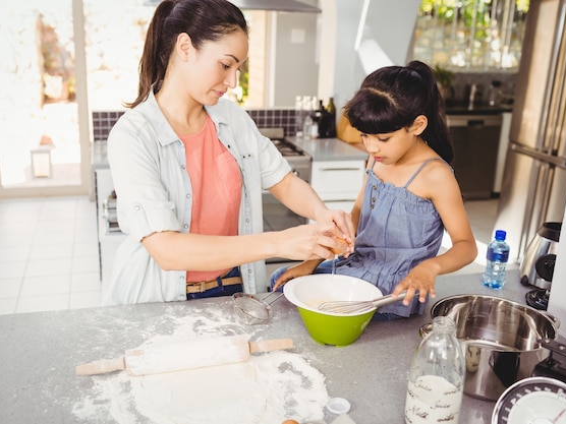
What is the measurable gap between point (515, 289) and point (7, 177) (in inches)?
194

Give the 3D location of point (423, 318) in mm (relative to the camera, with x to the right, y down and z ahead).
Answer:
(358, 271, 1502)

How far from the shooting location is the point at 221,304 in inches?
59.7

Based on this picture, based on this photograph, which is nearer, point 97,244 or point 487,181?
point 97,244

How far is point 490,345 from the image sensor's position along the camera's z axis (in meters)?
1.38

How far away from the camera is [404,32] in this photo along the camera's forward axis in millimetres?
3980

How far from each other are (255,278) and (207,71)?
24.2 inches

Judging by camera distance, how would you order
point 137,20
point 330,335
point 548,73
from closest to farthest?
1. point 330,335
2. point 548,73
3. point 137,20

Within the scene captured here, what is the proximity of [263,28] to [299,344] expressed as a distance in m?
4.98

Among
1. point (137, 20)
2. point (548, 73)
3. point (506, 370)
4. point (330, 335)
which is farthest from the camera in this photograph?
point (137, 20)

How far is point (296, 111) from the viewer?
4.22 m

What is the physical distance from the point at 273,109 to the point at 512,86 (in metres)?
3.06

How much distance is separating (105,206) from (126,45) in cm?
247

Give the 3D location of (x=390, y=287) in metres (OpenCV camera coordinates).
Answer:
(0.27, 0.19, 1.50)

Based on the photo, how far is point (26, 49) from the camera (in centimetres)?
515

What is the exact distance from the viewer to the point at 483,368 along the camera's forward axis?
3.60 feet

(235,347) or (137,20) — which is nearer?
(235,347)

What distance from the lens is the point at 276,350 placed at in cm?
130

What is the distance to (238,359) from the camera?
4.07 feet

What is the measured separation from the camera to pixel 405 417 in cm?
105

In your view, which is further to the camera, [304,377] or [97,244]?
[97,244]

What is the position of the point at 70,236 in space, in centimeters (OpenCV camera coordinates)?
(-165, 19, 454)

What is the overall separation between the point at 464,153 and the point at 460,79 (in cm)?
89
